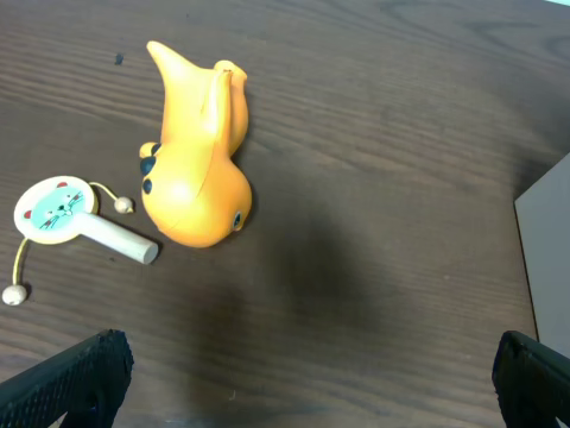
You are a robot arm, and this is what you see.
1. To set a block down between the small round rattle near <57, 207> and the orange duck-shaped toy near <197, 189> in the image, which side of the small round rattle near <57, 207> should it go on, left or right?
right
2. Working leftmost-first in the camera view, which should be grasped before the other, the small round rattle near <57, 207> or the orange duck-shaped toy near <197, 189>?
the small round rattle
